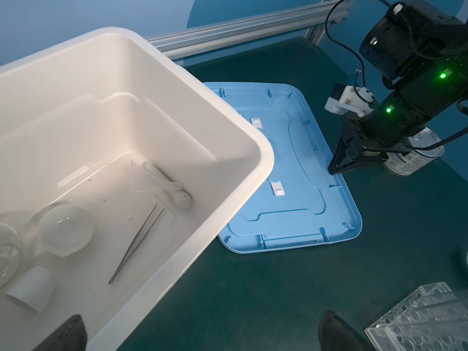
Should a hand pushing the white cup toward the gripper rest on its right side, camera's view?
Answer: no
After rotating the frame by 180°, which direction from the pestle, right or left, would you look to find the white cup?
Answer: right
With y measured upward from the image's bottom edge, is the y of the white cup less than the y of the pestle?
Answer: yes
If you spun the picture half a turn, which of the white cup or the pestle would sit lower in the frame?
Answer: the pestle
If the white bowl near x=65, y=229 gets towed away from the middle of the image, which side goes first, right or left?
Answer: left
